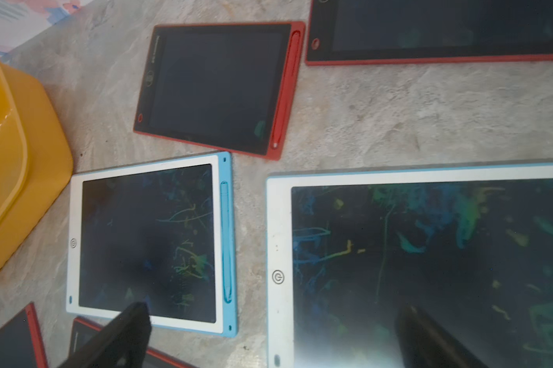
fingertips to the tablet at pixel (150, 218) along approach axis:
21.8 centimeters
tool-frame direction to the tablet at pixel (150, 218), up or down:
down
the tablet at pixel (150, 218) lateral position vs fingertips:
17.1 centimeters left
